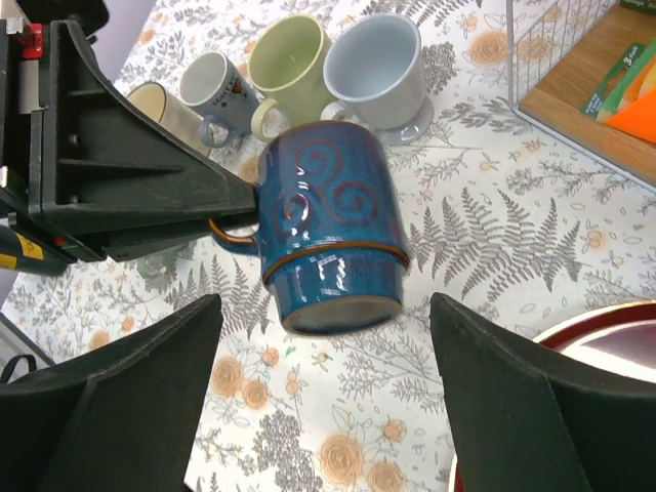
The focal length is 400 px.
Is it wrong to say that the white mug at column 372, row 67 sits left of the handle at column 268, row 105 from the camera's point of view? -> Yes.
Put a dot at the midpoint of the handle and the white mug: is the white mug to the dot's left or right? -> Right.
